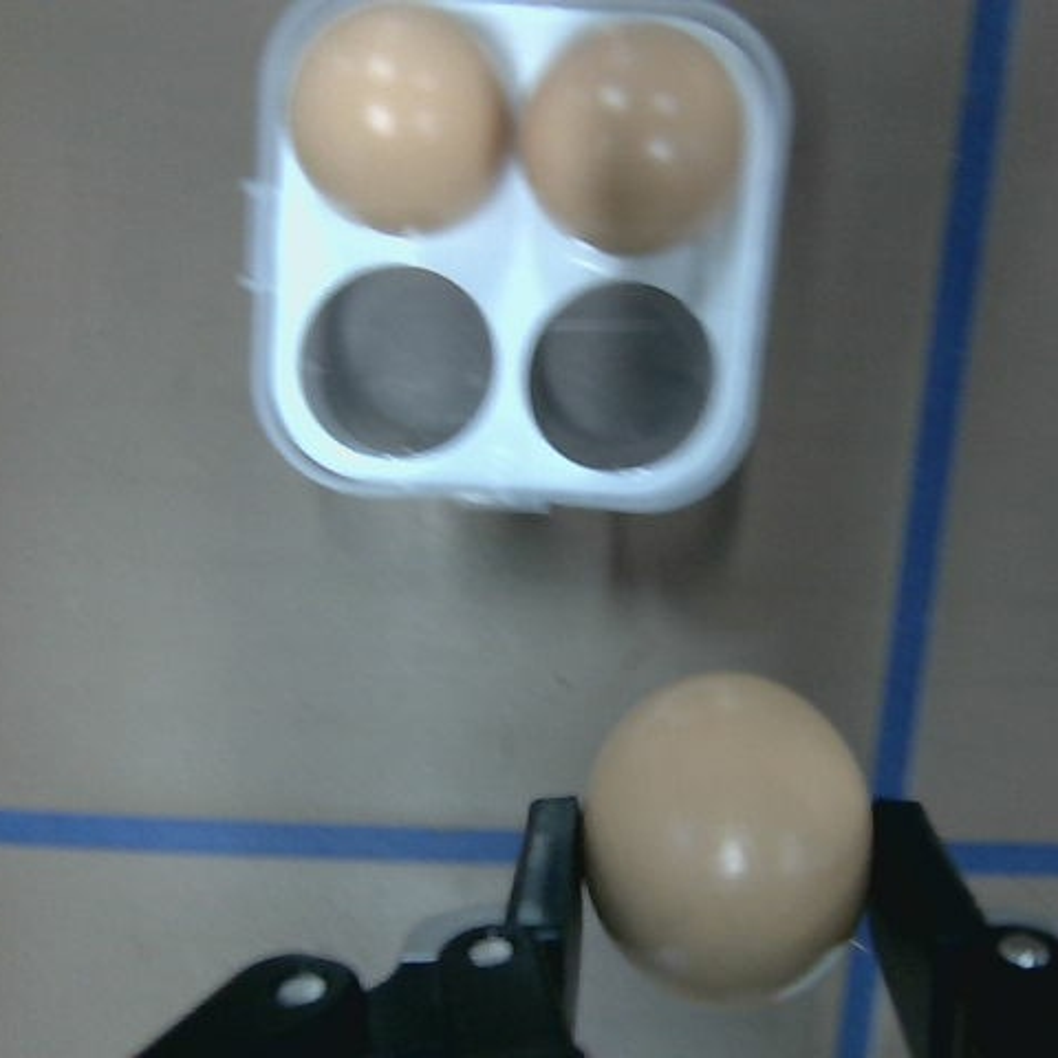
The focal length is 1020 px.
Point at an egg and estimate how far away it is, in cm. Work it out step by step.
Position in the image: (730, 825)
Edge pixels: (728, 673), (728, 1001)
Size in the image = 1001 - 673 = 328 px
True size ≈ 4.5 cm
Depth = focal length · true size / size in the image = 1020 · 4.5 / 328 = 14.0 cm
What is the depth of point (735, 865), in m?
0.131
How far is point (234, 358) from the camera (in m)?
0.237
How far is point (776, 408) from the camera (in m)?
0.242
